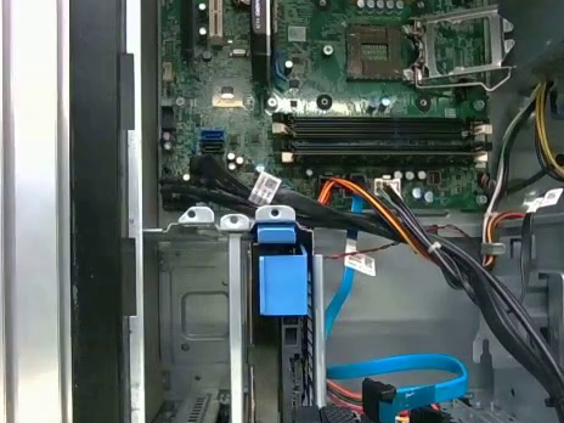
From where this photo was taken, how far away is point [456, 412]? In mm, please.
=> 337 millimeters
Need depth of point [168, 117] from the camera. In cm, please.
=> 34.2 centimeters
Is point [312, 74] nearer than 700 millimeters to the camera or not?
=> Yes
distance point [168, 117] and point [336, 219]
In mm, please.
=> 141 millimeters
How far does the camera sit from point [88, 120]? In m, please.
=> 0.194 meters
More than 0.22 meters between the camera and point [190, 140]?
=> Yes
